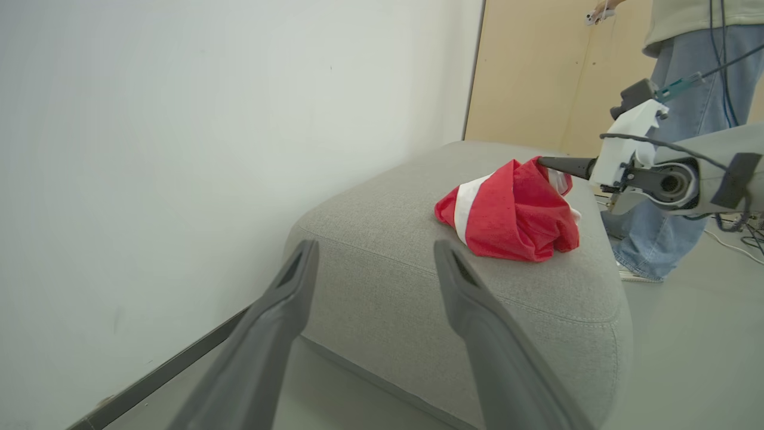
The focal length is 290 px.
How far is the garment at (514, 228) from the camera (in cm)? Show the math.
Actual size: about 13.1 cm
Edges: (493, 172), (527, 260)
Size in pixels = sqrt((527 - 493)^2 + (260 - 172)^2) = 94 px
Distance from the camera = focal length * actual size / size in pixels = 290 * 13.1 / 94 = 40.4 cm
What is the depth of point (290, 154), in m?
0.731
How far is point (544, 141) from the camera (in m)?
1.540
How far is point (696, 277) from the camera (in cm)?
99.8
